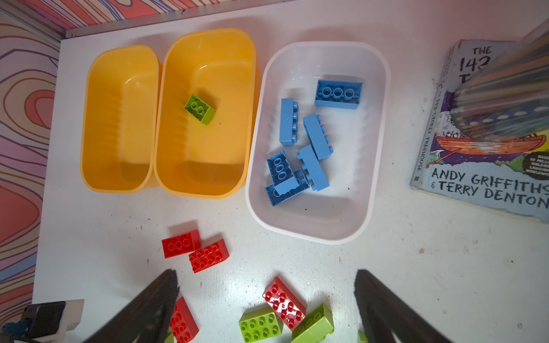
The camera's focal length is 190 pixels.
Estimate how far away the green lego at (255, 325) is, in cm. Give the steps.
True size ≈ 6.7 cm
Opposite edges: (240, 329), (280, 319)
Size in pixels = √((280 - 240)² + (329 - 319)²) = 41 px
Distance from the camera = focal length × true size / size in pixels = 190 × 6.7 / 41 = 31.0 cm
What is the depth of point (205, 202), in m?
0.36
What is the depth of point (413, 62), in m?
0.29
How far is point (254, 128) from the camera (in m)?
0.28
